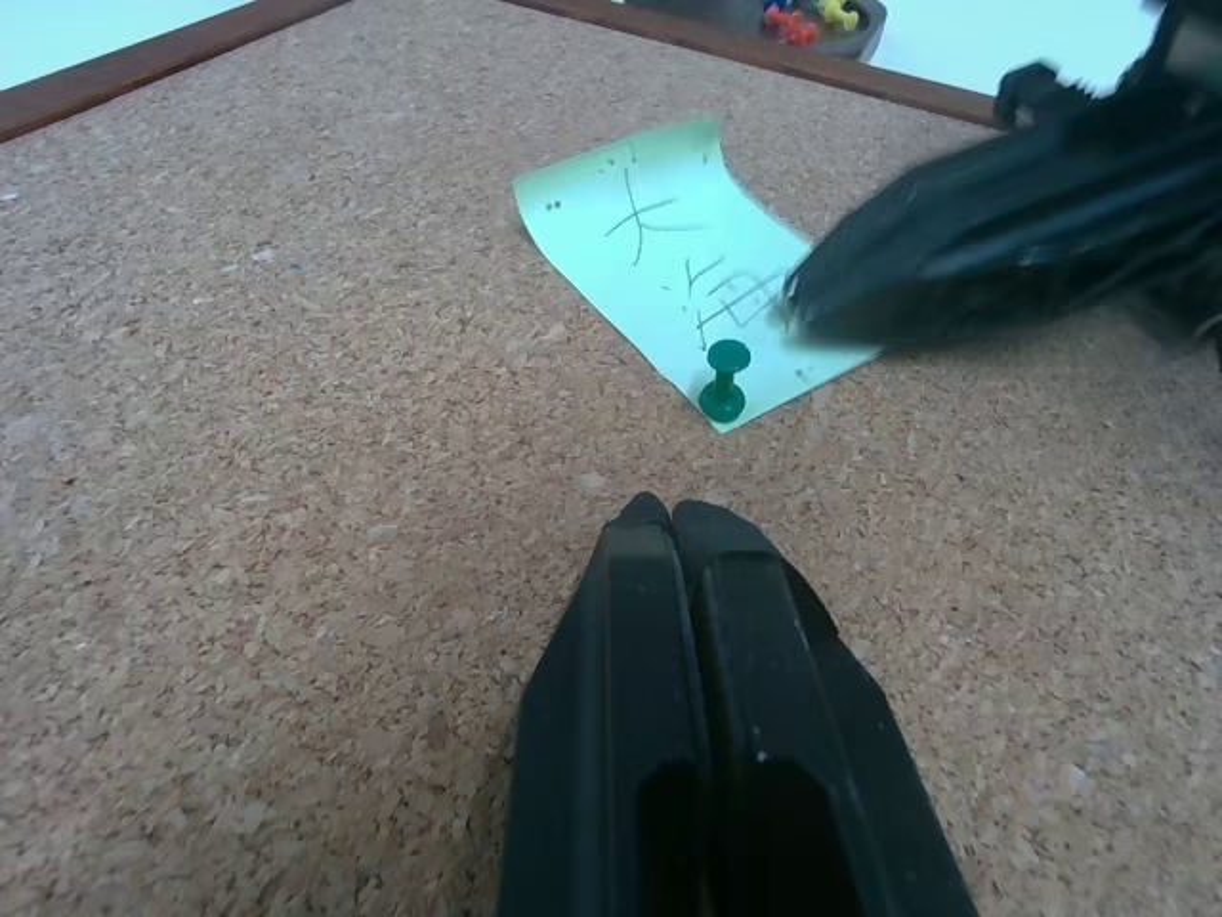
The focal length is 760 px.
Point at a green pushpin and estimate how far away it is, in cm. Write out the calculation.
Location: (722, 400)
Endpoints: (719, 420), (729, 341)
Size in the image = √((729 - 719)² + (420 - 341)²) = 80 px
Real size ≈ 1.4 cm
Depth = focal length × real size / size in the image = 760 × 1.4 / 80 = 13.3 cm
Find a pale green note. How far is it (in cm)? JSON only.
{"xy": [642, 218], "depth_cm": 16.4}
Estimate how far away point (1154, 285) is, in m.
0.132
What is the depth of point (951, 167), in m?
0.127
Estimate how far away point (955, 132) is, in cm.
21.2
